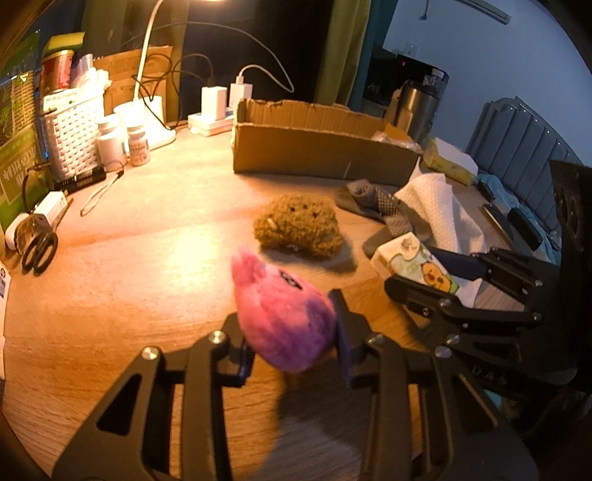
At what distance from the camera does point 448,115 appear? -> about 144 cm
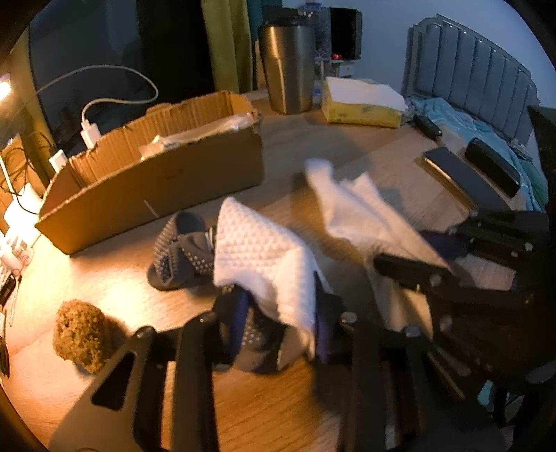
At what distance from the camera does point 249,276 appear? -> about 11 cm
